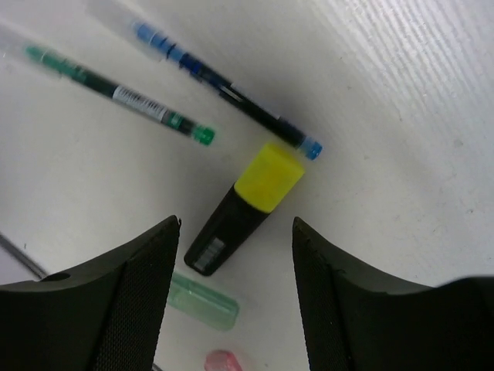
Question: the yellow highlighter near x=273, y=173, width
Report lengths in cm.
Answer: about 2.6 centimeters

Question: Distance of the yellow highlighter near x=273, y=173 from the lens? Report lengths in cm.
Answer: about 16.2 centimeters

